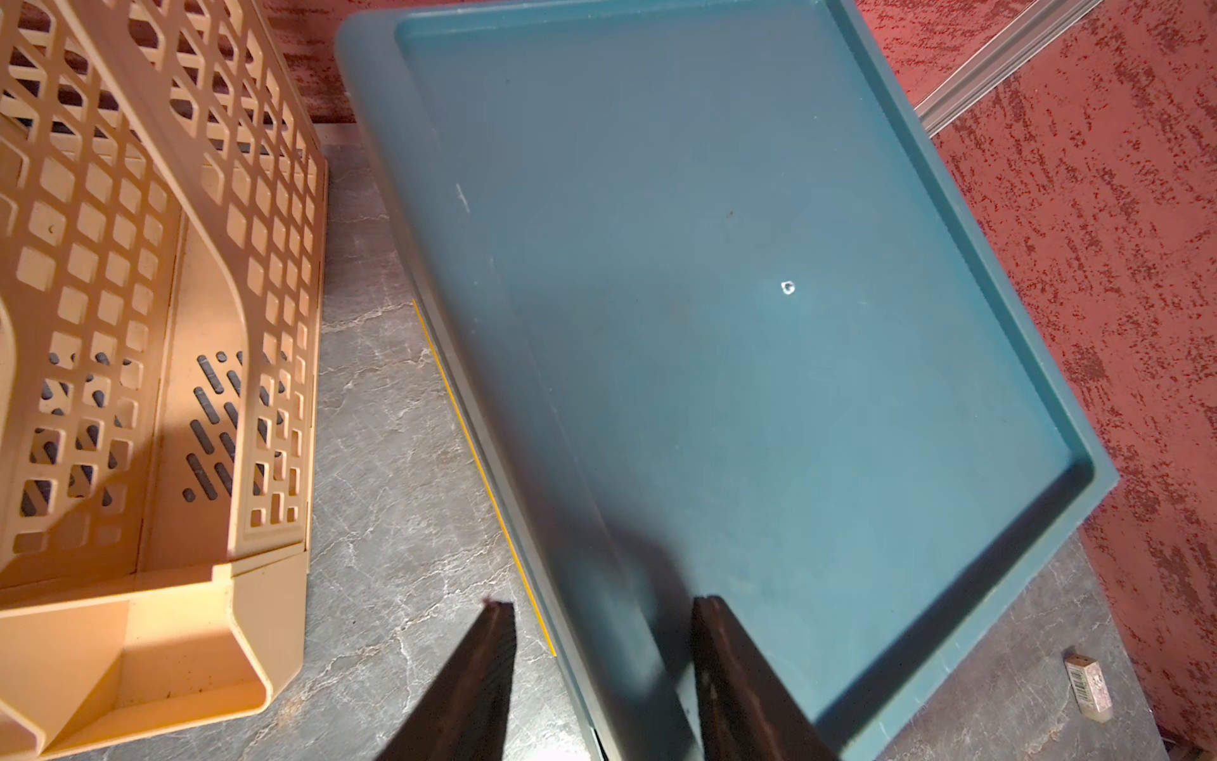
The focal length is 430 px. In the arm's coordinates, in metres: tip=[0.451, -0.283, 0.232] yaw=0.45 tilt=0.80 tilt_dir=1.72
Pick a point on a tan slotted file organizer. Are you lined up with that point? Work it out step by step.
Tan slotted file organizer: at (165, 330)
Spot straight below the gripper: (603, 619)
Offset right in the image ≈ -0.218 m
Offset up in the image ≈ 0.123 m
Image right, in the arm's axes = (cos(yaw), sin(yaw)) = (cos(0.45), sin(0.45)) = (0.900, 0.435)
Image up, in the arm's axes = (-sin(yaw), cos(yaw)) = (-0.435, 0.900)
Move = offset right · image right + offset up · image up = -0.218 · (0.900, 0.435) + 0.123 · (-0.435, 0.900) = (-0.250, 0.016) m
Goal = tip + move = (0.451, -0.283) + (-0.250, 0.016) = (0.201, -0.267) m
Distance to move = √((-0.250)² + 0.016²) = 0.251 m
Lined up (within 0.02 m)? 0.251 ≥ 0.02, so no
